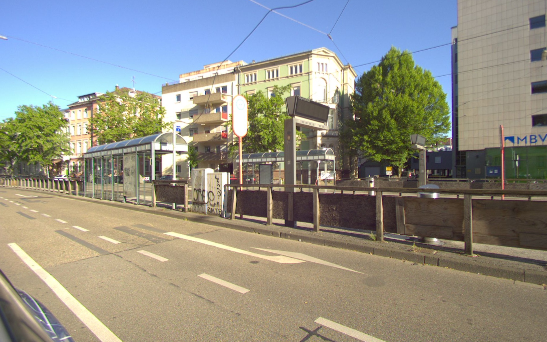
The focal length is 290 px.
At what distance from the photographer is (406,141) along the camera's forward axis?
3457 centimetres

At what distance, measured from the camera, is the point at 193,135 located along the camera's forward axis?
44863 millimetres

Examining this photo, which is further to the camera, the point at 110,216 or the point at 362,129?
the point at 362,129

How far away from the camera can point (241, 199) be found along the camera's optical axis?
8245 mm

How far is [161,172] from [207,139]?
2508 centimetres

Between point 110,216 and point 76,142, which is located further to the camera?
point 76,142

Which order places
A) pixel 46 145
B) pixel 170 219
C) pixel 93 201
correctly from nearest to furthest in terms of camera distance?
pixel 170 219 → pixel 93 201 → pixel 46 145

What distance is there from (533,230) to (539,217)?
0.20 m

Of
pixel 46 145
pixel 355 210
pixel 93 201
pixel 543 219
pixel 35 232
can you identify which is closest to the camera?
pixel 543 219

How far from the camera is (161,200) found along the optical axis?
1109cm

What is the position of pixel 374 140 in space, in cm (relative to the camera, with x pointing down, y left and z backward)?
(-304, -1021, -2930)

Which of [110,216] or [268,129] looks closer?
[110,216]

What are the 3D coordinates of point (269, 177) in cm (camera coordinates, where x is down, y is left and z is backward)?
(47, 31, -2289)

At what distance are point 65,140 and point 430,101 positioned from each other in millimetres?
60813

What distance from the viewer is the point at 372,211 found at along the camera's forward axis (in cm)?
569

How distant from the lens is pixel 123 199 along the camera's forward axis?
51.9ft

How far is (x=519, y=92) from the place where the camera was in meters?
30.5

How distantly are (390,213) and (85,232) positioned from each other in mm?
7260

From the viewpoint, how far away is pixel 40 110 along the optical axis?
2156 inches

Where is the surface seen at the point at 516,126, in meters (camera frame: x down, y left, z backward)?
(-4.61, -25.62, -30.64)

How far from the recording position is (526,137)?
3013cm

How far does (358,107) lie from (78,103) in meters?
59.0

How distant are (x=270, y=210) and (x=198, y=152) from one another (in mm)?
38357
